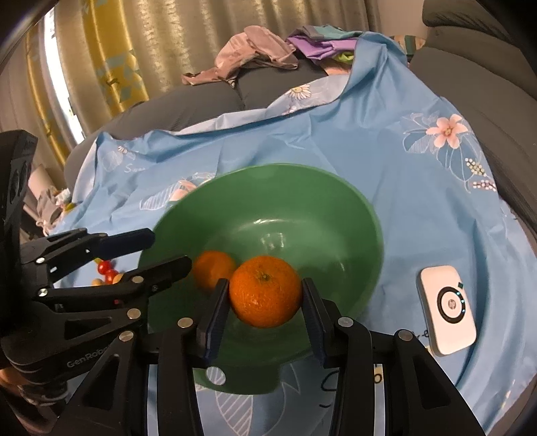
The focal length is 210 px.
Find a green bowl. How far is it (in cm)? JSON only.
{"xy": [302, 215], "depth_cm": 23.6}
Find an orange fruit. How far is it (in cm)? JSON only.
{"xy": [265, 291], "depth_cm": 9.4}
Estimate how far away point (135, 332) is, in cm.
6.4
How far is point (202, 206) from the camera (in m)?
0.231
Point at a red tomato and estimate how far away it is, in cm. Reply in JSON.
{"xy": [105, 265], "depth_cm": 26.0}
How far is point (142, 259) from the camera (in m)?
0.159
